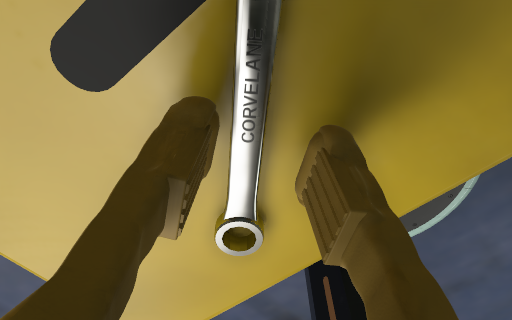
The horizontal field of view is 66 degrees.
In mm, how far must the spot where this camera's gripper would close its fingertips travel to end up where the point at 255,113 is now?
14

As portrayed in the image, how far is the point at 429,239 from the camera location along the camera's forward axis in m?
1.093

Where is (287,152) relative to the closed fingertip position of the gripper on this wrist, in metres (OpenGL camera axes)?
(0.011, 0.000, -0.020)

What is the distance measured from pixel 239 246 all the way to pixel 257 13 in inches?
3.95

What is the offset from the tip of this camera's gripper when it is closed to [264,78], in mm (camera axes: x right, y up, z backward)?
(2, 24, 3)

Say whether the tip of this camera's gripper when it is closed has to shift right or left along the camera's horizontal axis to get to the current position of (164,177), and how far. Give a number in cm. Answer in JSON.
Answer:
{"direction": "left", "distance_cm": 2.3}

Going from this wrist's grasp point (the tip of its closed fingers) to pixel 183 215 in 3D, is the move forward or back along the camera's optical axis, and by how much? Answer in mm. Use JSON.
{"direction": "back", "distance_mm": 33}

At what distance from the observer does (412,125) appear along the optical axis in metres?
0.150

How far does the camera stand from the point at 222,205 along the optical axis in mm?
171

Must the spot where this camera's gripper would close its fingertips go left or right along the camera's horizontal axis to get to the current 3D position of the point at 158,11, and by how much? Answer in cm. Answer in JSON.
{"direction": "left", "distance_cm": 3.2}

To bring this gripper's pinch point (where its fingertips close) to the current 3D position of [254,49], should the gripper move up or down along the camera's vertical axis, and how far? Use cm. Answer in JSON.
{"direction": "up", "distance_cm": 3.2}

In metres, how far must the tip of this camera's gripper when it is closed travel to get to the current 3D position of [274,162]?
0.024

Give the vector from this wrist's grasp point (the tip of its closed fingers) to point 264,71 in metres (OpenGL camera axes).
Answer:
(0.002, 0.026, 0.005)

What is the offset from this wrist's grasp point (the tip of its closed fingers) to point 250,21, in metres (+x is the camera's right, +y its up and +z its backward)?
(-0.003, 0.039, 0.014)

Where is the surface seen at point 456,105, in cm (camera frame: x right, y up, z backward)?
(7.4, 2.0, -14.5)

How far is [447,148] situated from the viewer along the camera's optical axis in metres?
0.156

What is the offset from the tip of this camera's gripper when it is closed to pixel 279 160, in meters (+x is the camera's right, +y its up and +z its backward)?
(0.008, -0.004, -0.022)

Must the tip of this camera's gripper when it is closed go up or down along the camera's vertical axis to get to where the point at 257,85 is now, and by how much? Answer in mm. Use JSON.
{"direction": "up", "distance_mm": 22}
